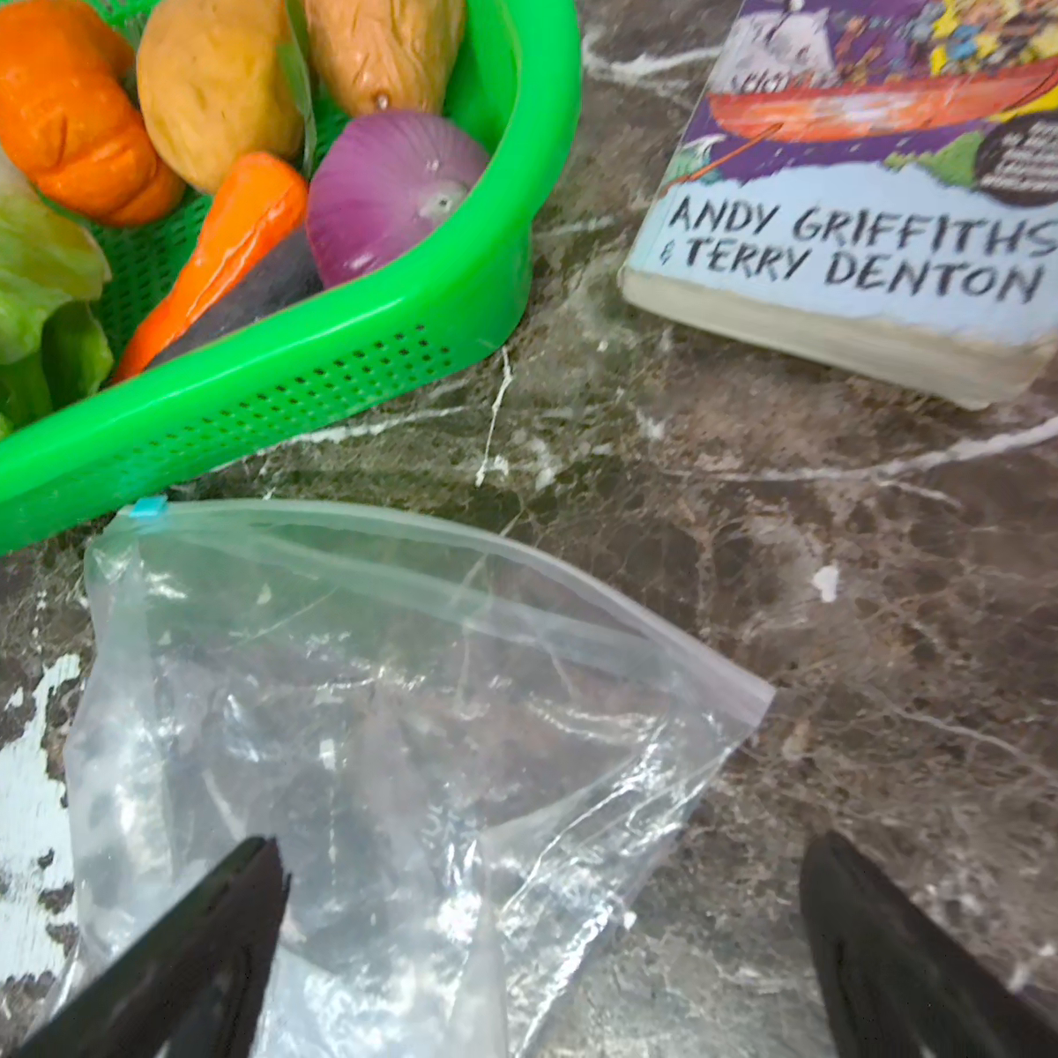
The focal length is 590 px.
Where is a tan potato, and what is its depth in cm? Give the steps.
Position in the image: (216, 97)
Edge pixels: (140, 103), (287, 82)
Apparent size = sqrt((287 - 140)^2 + (103 - 82)^2) = 148 px
Physical size: about 5.8 cm
Distance from the camera = focal length * physical size / apparent size = 590 * 5.8 / 148 = 23.1 cm
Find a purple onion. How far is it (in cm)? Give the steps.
Position in the image: (398, 174)
Edge pixels: (314, 255), (448, 121)
Apparent size = sqrt((448 - 314)^2 + (255 - 121)^2) = 190 px
Physical size: about 6.2 cm
Distance from the camera = focal length * physical size / apparent size = 590 * 6.2 / 190 = 19.3 cm
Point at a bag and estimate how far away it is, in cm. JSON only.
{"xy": [375, 689], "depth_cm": 22.8}
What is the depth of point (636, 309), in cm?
23.0
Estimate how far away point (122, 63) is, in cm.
25.0
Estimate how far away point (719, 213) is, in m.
0.204
